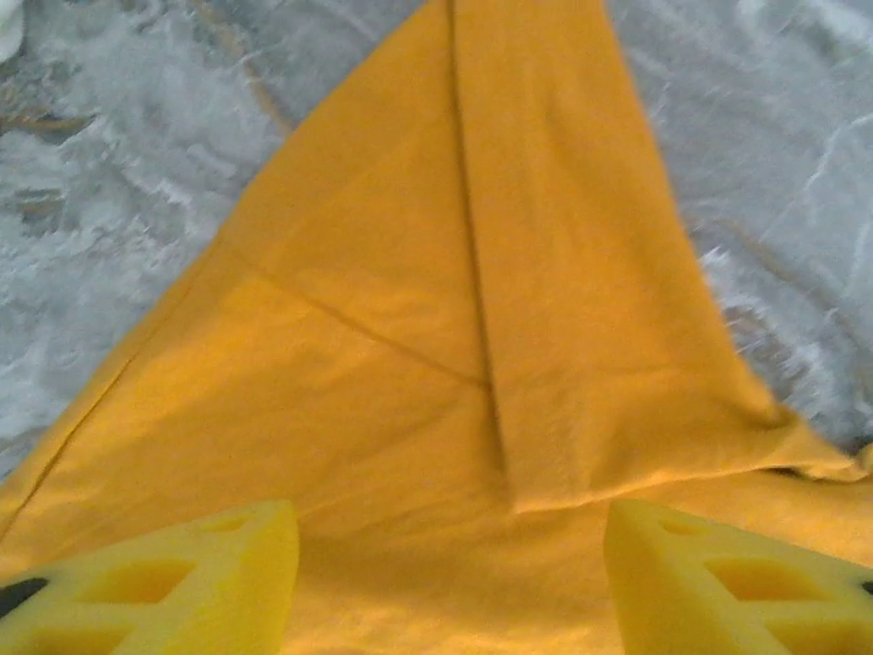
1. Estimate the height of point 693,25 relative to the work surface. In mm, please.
Its height is 0 mm.
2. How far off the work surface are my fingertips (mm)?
The tips are 66 mm up.
